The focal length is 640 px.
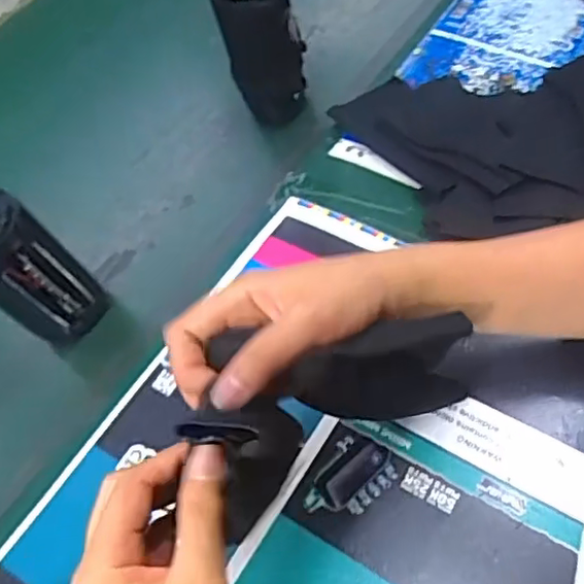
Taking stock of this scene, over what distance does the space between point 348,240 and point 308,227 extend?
0.129 ft

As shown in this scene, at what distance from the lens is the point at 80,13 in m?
0.874

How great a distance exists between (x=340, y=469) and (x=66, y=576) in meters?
0.192

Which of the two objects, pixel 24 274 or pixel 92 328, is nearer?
pixel 24 274

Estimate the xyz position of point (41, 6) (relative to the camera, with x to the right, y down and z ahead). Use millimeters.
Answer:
(-303, -362, 870)

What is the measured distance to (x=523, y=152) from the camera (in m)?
0.495

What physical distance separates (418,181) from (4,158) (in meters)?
0.498

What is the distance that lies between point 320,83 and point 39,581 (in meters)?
0.501

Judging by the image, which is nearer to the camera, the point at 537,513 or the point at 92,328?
the point at 537,513

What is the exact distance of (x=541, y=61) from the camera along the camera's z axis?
59.0cm

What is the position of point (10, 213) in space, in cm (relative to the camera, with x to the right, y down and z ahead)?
(-18.0, -5.3, 46.5)

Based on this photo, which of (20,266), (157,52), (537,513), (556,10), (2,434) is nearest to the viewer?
(537,513)

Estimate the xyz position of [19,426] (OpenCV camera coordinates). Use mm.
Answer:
(-203, 104, 540)

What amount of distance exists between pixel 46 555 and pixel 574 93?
0.553 meters

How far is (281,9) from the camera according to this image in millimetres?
547

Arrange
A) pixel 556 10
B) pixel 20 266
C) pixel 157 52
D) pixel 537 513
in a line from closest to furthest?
1. pixel 537 513
2. pixel 20 266
3. pixel 556 10
4. pixel 157 52

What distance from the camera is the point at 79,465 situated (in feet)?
1.631

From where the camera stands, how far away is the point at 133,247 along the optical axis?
60.7 centimetres

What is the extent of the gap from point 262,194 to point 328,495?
31.3 cm

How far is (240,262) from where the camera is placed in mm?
561

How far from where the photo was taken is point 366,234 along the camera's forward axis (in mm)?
539

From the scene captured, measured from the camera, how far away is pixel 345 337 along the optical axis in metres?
0.341

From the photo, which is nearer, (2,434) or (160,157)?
(2,434)
